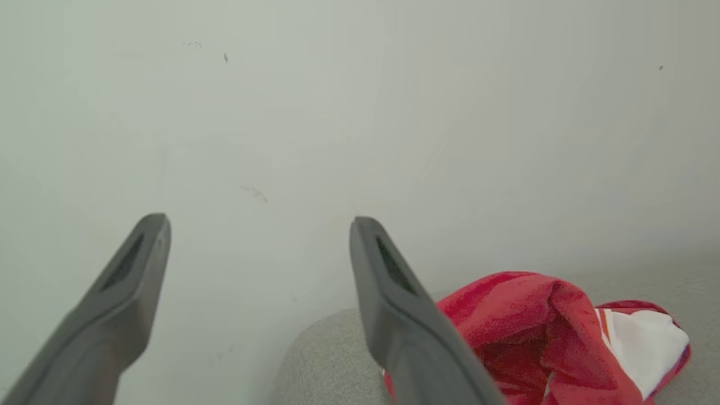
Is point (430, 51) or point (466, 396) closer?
point (466, 396)

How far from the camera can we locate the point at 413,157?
0.597 m

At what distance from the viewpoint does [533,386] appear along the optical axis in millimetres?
318

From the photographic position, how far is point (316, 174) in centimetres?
56.6

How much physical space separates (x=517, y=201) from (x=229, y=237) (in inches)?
15.16

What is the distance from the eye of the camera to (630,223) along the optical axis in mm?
720

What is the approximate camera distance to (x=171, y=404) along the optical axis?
60.8 centimetres

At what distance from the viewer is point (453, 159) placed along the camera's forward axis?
61.3 centimetres

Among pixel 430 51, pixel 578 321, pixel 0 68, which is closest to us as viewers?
pixel 578 321

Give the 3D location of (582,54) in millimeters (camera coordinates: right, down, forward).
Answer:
(265, -182, 614)

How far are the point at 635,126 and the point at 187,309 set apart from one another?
0.637 m

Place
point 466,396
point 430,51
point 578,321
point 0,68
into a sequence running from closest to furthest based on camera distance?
point 466,396, point 578,321, point 0,68, point 430,51

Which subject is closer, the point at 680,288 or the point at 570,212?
the point at 680,288

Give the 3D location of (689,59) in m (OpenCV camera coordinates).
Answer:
(0.415, -0.183, 0.659)

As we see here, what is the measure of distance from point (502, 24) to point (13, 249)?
0.642m

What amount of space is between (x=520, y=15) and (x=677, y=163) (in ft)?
1.063

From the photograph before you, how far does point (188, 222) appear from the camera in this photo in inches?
20.98

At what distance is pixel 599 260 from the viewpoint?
72.7 cm

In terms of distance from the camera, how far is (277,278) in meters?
0.595

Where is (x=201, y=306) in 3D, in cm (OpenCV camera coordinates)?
(-20.9, 13.9, 57.5)

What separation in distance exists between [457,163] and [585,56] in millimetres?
198

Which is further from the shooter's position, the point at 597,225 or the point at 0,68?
the point at 597,225

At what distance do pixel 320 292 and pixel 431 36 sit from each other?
350 mm
